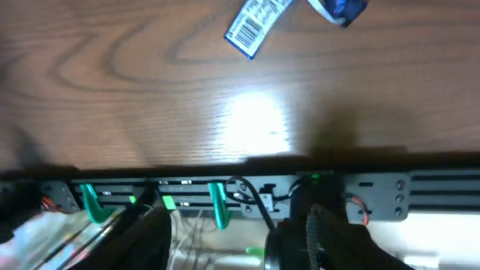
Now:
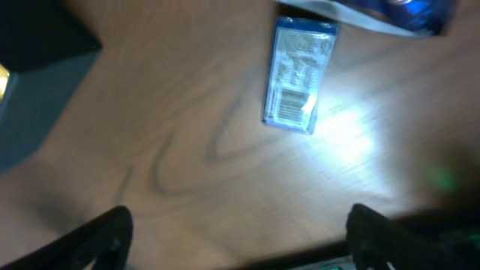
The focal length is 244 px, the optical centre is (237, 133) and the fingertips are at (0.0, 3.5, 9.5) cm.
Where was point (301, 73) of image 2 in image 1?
[264, 11]
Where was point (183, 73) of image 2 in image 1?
out of view
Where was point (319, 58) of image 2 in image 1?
[278, 6]
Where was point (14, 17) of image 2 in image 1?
out of view
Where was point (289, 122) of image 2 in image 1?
[241, 44]
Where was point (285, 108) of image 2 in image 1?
[243, 33]
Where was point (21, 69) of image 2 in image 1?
out of view
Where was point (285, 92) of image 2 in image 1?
[248, 21]
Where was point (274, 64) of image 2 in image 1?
out of view
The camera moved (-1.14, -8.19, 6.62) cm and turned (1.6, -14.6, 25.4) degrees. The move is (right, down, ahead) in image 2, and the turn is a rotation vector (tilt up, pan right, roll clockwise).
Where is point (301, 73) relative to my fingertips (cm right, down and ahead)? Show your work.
In image 1: (264, 11)
Lens distortion: small
Without the rotation = (264, 11) rotated by (-1.6, 14.6, -25.4) degrees = (271, 2)
Parallax in y = 2 - 73 = -71 px
Pixels from centre = 2 - 133 = -131 px
Depth = (focal length * move down - pixels from centre * move ahead) / parallax = (244 * (-8.19) - (-131) * 6.62) / (-71) = (-1998.36 - (-867.22)) / (-71) = -1131.14 / (-71) = 15.9 cm
Right of the camera = (x - centre x) * depth / focal length = (301 - 237) * 15.9 / 244 = 4.2 cm
Down from the camera = (y - centre y) * depth / focal length = (73 - 133) * 15.9 / 244 = -3.9 cm
Offset = (right, down, depth) - fingertips = (4.2, -3.9, 15.9) - (0.0, 3.5, 9.5) = (4.2, -7.4, 6.4) cm
Between the fingers? no
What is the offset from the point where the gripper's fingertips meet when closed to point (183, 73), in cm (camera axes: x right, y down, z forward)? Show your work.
In image 1: out of view, so can't triangulate
Depth by eye: about 20.7 cm
Right of the camera = (x - centre x) * depth / focal length = (183 - 237) * 20.7 / 244 = -4.6 cm
Down from the camera = (y - centre y) * depth / focal length = (73 - 133) * 20.7 / 244 = -5.1 cm
Offset = (right, down, depth) - fingertips = (-4.6, -5.1, 20.7) - (0.0, 3.5, 9.5) = (-4.6, -8.6, 11.2) cm
Between the fingers? no
